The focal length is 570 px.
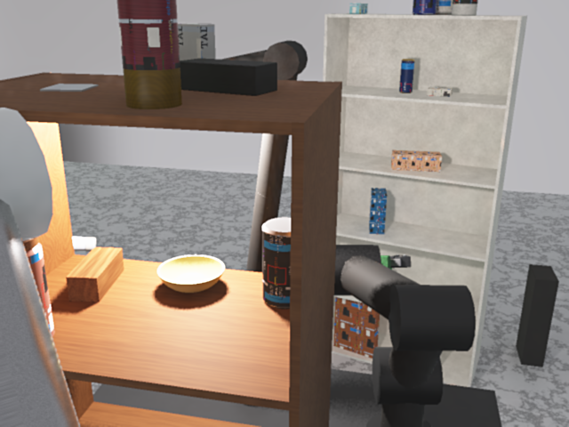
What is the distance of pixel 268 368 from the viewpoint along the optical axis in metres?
0.706

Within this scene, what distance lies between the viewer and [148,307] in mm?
848

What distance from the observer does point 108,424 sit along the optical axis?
3.513 feet

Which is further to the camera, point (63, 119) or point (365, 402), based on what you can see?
point (365, 402)

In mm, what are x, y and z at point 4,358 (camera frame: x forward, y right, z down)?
(317, -155, 80)

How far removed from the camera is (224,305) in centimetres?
85.4

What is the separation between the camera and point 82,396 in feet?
3.571

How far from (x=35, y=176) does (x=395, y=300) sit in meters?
0.548

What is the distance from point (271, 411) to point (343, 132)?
171.6cm

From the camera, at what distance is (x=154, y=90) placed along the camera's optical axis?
59.6 centimetres

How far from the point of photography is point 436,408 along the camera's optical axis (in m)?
1.136

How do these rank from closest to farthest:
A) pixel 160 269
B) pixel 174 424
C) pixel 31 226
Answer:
pixel 31 226 → pixel 160 269 → pixel 174 424

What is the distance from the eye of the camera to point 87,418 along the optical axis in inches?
42.78

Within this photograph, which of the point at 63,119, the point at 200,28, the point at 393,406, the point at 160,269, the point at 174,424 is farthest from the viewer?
the point at 174,424

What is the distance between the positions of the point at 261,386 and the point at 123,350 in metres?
0.196

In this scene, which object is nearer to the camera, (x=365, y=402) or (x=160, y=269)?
(x=160, y=269)

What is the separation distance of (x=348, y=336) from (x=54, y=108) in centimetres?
229.1

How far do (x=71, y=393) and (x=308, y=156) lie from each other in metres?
0.738

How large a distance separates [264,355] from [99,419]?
52.1 centimetres

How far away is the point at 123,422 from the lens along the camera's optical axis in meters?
1.078

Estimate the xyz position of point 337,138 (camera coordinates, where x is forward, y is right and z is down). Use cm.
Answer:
(82.0, 7.6, -10.7)

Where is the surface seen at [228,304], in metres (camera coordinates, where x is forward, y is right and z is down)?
(0.857, -0.084, 0.136)
